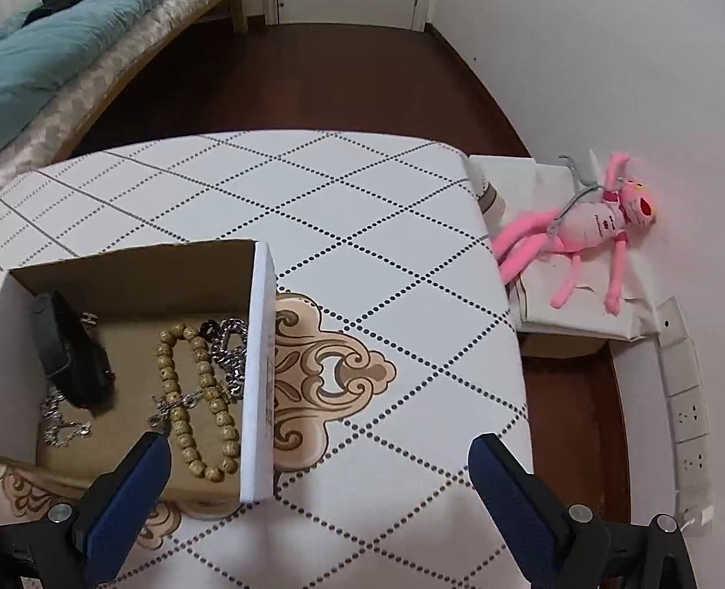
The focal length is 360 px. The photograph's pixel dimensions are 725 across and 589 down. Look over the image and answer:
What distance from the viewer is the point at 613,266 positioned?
22.74 inches

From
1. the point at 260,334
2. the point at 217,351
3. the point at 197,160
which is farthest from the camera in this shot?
the point at 197,160

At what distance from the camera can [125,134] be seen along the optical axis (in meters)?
0.979

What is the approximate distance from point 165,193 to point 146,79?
1539 millimetres

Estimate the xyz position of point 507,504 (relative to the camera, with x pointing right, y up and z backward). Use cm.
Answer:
(4.2, -5.5, -8.0)

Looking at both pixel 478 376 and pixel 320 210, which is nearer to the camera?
pixel 478 376

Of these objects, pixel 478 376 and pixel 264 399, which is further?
pixel 478 376

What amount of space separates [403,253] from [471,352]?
8.4 centimetres

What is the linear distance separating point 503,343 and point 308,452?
5.66 inches

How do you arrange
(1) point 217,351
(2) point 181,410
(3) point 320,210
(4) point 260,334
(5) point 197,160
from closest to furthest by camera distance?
(4) point 260,334, (2) point 181,410, (1) point 217,351, (3) point 320,210, (5) point 197,160

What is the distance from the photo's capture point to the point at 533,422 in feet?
2.084

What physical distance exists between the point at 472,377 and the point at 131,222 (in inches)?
11.16

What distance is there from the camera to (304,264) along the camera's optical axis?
0.241 metres

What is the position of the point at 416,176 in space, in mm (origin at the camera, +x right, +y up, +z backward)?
(49, 104, -302)

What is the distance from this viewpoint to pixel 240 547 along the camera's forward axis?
147mm

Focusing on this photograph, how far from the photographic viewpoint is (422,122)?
1129 mm

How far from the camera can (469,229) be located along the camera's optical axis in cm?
27.5

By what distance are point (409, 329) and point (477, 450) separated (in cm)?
12.7

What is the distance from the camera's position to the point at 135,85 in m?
1.181

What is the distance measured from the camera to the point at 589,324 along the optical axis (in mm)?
539

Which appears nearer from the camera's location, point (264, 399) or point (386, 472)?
point (264, 399)

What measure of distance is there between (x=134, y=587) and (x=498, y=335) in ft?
0.925

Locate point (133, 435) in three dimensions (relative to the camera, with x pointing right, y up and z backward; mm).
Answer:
(-133, -81, -167)
